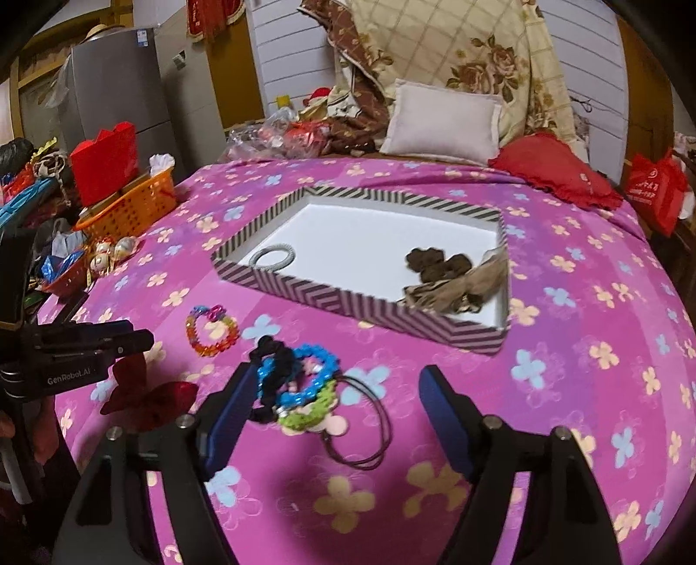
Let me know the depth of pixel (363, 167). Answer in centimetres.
~58.3 cm
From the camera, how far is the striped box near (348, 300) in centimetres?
~23.3 cm
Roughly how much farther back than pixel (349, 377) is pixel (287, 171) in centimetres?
~46.6 cm
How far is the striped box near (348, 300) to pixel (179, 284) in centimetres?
~26.0 cm
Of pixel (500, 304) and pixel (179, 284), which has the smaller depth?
Pixel (500, 304)
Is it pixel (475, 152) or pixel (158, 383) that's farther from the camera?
Pixel (475, 152)
